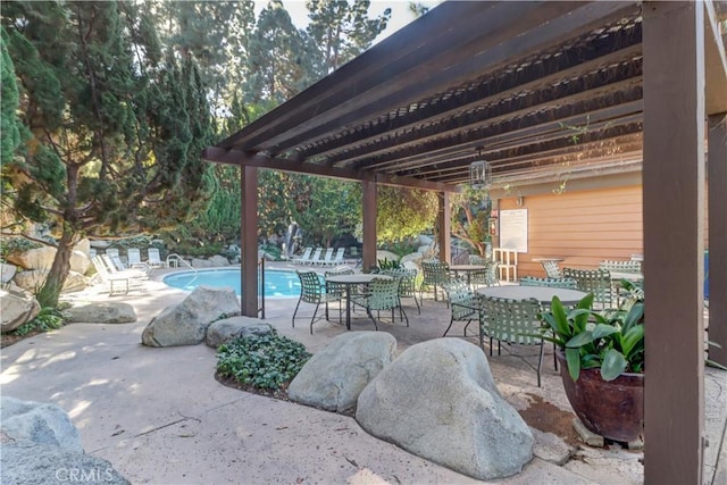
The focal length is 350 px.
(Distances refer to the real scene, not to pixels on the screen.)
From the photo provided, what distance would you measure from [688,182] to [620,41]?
1572 mm

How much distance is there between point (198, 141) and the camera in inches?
262

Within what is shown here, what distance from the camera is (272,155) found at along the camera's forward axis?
5.45 metres

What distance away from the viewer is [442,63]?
2346mm

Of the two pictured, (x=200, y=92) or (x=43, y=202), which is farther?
(x=200, y=92)

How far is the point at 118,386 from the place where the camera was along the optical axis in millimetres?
3152

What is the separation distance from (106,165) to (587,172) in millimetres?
9375

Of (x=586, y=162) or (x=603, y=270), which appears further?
(x=586, y=162)

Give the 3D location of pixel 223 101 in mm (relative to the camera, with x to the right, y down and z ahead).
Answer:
(-6401, -6427, 15812)

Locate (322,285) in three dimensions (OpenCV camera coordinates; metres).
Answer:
(-0.62, 0.64, 5.15)

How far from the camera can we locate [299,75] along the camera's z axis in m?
15.3

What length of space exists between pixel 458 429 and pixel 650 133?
1803 millimetres

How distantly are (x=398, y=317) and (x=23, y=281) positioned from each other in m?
8.74

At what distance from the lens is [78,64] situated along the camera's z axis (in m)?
5.10

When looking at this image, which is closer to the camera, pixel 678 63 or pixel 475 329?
pixel 678 63

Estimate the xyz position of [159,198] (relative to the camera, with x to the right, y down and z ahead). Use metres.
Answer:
(-3.78, -0.82, 6.43)

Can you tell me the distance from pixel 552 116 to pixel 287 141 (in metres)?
3.33

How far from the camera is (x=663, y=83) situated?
1587 millimetres

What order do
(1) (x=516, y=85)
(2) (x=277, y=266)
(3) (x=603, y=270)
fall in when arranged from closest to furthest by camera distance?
(1) (x=516, y=85), (3) (x=603, y=270), (2) (x=277, y=266)

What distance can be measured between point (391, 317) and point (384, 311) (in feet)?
1.80

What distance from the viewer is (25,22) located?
4.61 metres

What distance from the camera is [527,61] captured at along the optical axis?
290 cm

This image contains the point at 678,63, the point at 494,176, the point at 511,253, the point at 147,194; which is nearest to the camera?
the point at 678,63
